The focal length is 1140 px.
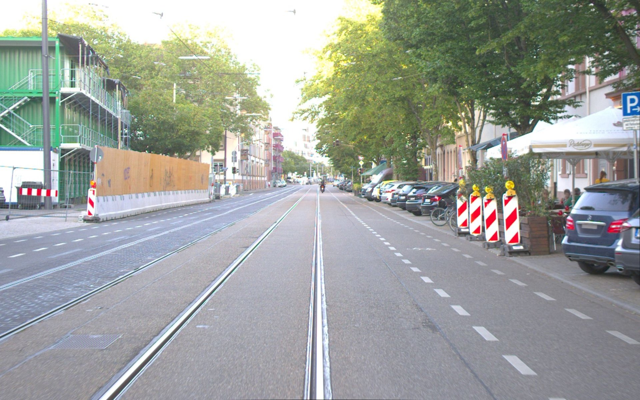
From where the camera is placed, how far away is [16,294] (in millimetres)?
15403

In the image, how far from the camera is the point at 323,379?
29.2 ft

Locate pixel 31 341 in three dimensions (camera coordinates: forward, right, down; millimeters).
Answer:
(10844, -2721, 1371)

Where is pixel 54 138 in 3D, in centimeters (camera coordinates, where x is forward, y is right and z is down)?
(6053, -1393, -303)

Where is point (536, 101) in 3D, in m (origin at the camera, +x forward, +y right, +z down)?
(32.81, 6.28, -2.69)

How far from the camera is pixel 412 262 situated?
21318 millimetres

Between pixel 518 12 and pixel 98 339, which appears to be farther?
pixel 518 12

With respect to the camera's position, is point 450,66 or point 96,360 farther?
point 450,66

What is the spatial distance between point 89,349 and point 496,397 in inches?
153

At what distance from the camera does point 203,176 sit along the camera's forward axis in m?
79.0

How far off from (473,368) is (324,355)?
4.66 feet

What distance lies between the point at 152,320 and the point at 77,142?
155ft

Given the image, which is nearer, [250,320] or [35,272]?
[250,320]

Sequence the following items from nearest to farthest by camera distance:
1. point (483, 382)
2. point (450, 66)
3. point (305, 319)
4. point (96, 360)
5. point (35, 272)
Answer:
point (483, 382) < point (96, 360) < point (305, 319) < point (35, 272) < point (450, 66)

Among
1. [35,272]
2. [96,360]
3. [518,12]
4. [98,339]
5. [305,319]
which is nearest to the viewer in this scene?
[96,360]

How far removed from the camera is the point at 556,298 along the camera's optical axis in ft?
50.7

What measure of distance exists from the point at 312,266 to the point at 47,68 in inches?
1722

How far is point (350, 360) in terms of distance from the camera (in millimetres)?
9676

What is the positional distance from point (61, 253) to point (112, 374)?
51.2 ft

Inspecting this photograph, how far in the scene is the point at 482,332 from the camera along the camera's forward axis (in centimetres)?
1192

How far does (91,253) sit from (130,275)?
5.94 metres

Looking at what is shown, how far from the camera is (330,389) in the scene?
836 centimetres

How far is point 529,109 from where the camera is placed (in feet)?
106
